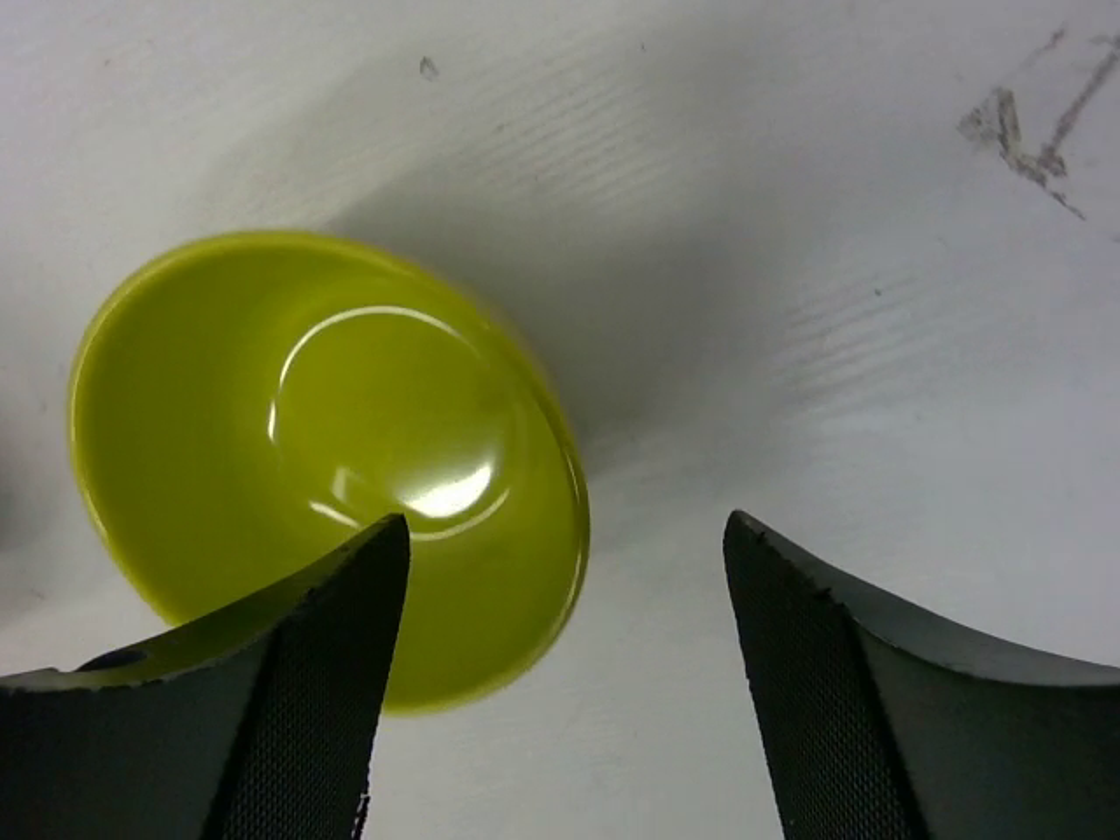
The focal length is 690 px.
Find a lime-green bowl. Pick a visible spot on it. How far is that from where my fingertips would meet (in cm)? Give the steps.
Where the fingertips would meet: pixel (567, 514), depth ≈ 14.9 cm
Lime-green bowl: pixel (282, 389), depth ≈ 18.1 cm
Ahead = object depth − fingertip depth = 18.1 − 14.9 = 3.2 cm
Right of the fingertips ≈ -7.6 cm
Down from the fingertips ≈ -2.9 cm
Distance = √(ahead² + right² + down²) = √(3.2² + (-7.6)² + (-2.9)²) = 8.7 cm
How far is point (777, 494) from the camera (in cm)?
18.1
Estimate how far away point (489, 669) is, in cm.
15.9
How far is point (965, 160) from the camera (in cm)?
14.4
